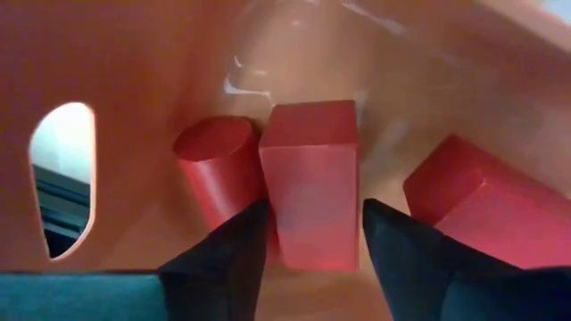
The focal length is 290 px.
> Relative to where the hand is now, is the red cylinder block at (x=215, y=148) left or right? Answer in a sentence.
With respect to the fingers, the red cylinder block at (x=215, y=148) is located on the left.
